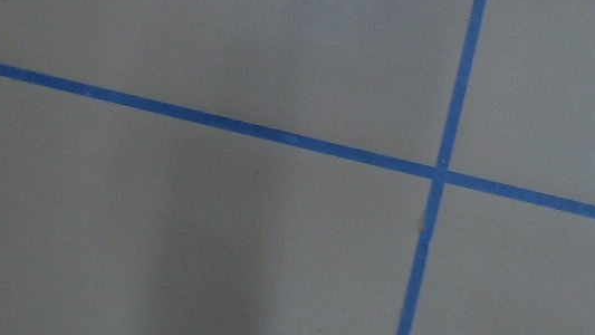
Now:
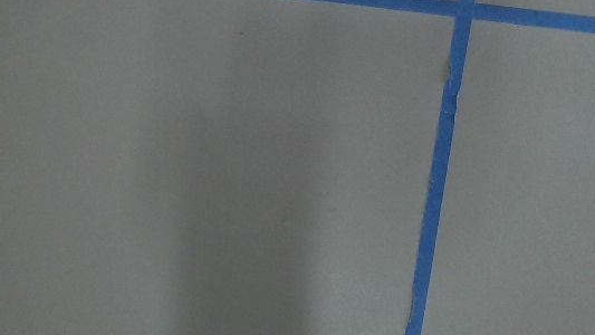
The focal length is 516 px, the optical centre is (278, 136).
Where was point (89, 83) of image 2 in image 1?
[119, 201]
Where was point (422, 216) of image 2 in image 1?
out of view
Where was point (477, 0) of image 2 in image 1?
[450, 168]
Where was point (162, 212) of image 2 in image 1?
[171, 322]
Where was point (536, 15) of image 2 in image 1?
[494, 185]
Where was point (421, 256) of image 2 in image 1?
out of view
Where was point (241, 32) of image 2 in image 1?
[256, 172]
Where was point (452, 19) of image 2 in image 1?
[429, 181]
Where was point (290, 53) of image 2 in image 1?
[296, 194]
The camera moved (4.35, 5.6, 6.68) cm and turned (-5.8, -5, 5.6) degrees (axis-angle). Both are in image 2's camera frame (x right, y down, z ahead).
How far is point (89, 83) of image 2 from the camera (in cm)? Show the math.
Match in image 1: (119, 201)
Lens distortion: small
Without the rotation = (119, 201) rotated by (5.8, 5, -5.6) degrees = (173, 160)
Shift in x = 173 − 89 = 84 px
Pixels from centre = 173 − 278 = -105 px
Depth = (focal length × move right − pixels from centre × move ahead) ÷ shift = (516 × 4.35 − (-105) × 6.68) ÷ 84 = (2244.6 − (-701.4)) ÷ 84 = 2946 ÷ 84 = 35.1 cm
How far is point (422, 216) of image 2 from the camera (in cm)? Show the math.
Match in image 1: out of view, so can't triangulate
Estimated depth ≈ 33.3 cm
